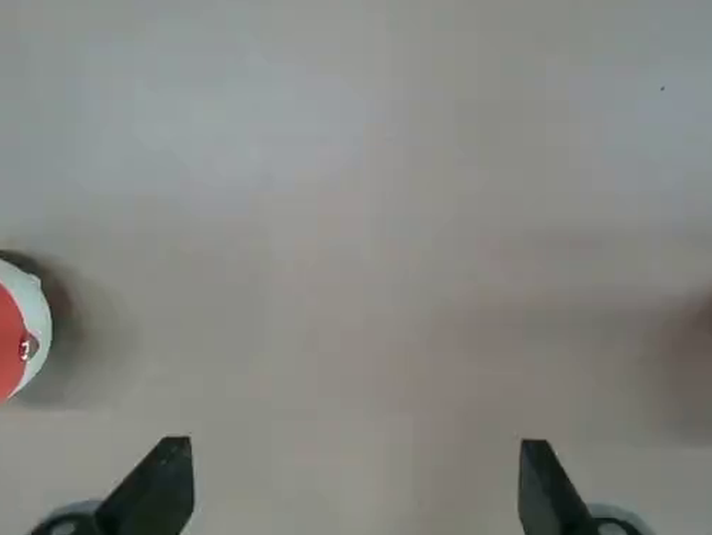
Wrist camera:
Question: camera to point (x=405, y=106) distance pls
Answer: 23.8 inches

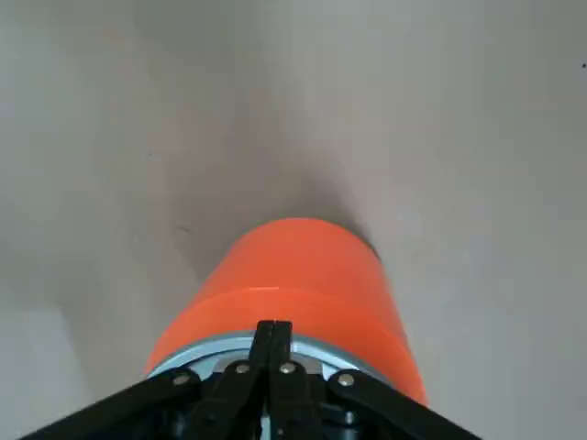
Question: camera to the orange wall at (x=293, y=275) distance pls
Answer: 8.5 inches

